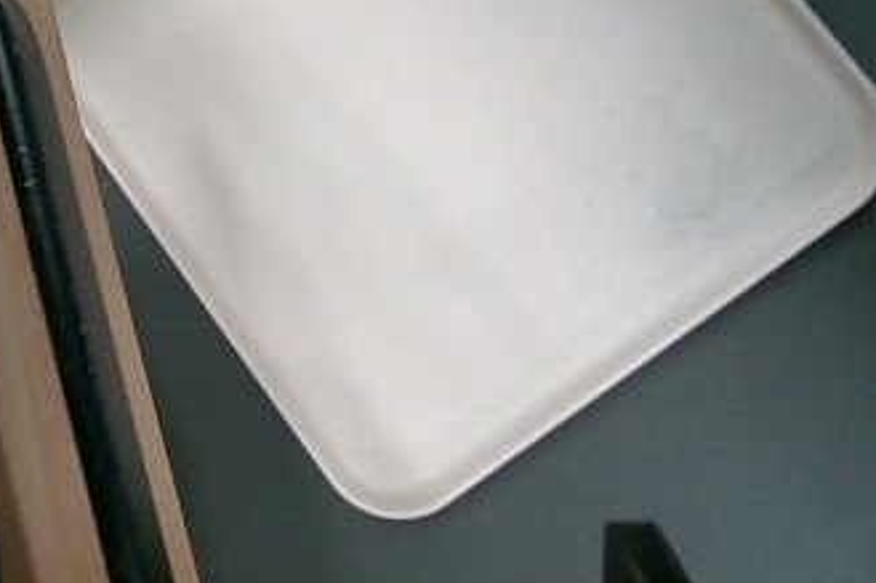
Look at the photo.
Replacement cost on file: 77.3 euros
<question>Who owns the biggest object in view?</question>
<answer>The photo can't show who owns it.</answer>
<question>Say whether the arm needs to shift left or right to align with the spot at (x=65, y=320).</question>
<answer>left</answer>
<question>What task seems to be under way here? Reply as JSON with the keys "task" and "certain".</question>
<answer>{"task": "possibly moving towards or handling a tray", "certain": false}</answer>
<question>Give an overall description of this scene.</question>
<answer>A pale, off-white tray with rounded corners and a raised rim lies at an angle on a dark grey surface, with nothing on the part that can be seen. Tan, wood-like strips and a dark bar run along the left side. A black shape, probably part of the gripper, pokes in at the bottom edge.</answer>
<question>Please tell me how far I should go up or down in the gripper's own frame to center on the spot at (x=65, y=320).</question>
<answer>2.7 cm up</answer>
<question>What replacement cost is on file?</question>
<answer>77.3 euros</answer>
